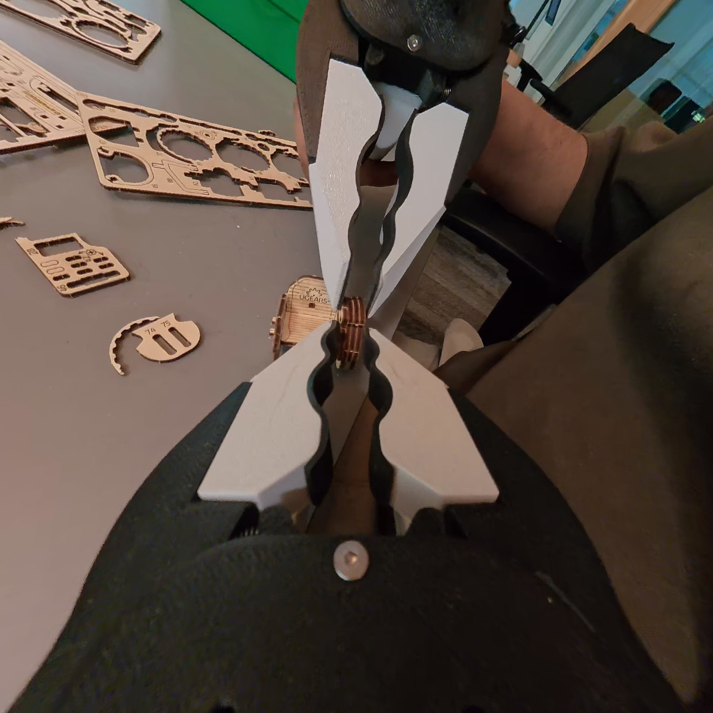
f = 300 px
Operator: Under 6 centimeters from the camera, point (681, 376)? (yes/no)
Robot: no
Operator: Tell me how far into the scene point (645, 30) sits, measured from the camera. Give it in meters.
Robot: 1.637 meters
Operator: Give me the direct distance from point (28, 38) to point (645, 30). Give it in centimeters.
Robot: 278.6 centimeters
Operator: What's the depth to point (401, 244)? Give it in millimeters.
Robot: 140 millimeters
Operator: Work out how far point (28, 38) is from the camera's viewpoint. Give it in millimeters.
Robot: 208 millimeters
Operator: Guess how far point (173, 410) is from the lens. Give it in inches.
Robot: 5.1 inches
